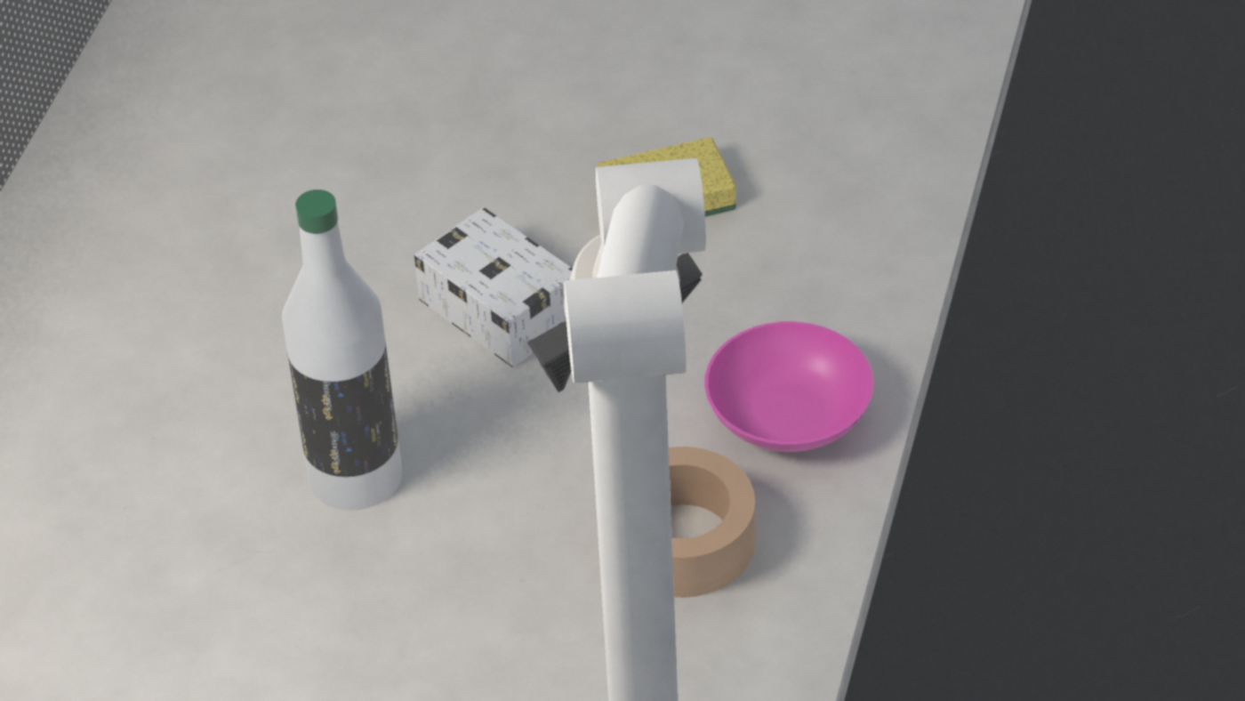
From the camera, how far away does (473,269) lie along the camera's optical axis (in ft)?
8.47

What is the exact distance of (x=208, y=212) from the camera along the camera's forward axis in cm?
272.4

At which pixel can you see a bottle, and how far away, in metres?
(340, 368), 2.360 metres

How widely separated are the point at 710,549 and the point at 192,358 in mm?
506

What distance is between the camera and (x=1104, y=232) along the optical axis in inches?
146.30

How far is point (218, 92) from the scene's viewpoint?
283.4cm

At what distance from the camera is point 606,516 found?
1814mm

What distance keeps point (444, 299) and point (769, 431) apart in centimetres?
30.3

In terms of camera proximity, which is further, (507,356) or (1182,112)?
(1182,112)

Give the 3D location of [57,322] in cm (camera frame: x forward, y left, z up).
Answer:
(263.6, 48.0, 2.4)

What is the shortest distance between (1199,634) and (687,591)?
41.68 inches

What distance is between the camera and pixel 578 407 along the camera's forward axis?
2.55m

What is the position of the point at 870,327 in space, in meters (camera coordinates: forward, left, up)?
(2.598, -0.207, 0.019)

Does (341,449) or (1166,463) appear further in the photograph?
(1166,463)

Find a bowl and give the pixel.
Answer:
(789, 385)

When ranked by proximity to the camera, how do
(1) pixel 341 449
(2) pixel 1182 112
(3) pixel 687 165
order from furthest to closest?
(2) pixel 1182 112, (1) pixel 341 449, (3) pixel 687 165

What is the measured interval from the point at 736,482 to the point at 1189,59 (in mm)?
1702

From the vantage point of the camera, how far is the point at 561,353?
2.06 metres

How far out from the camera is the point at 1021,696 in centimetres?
323.9
